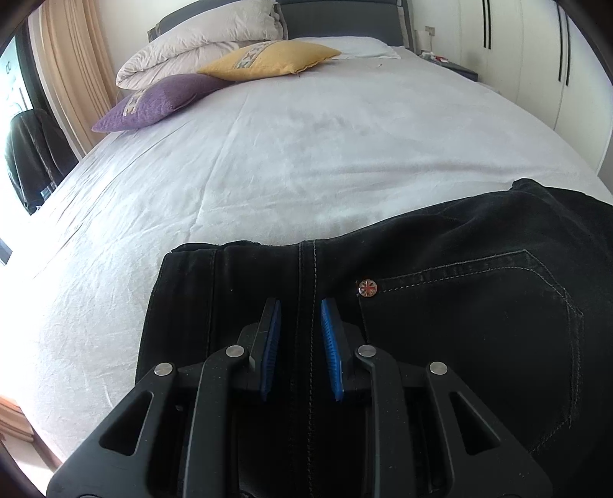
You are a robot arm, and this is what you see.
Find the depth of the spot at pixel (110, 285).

roughly 0.177 m

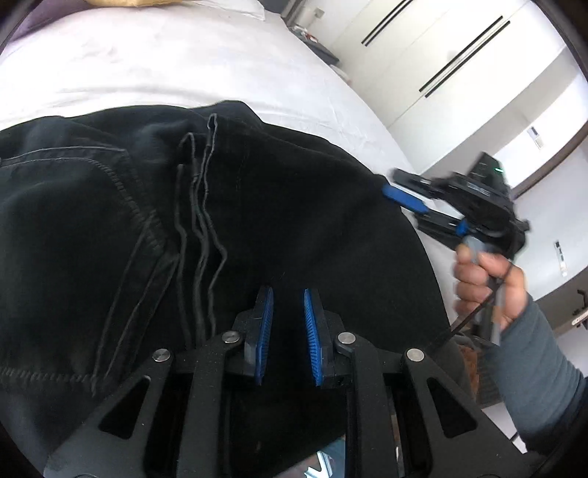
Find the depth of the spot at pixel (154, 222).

roughly 0.117 m

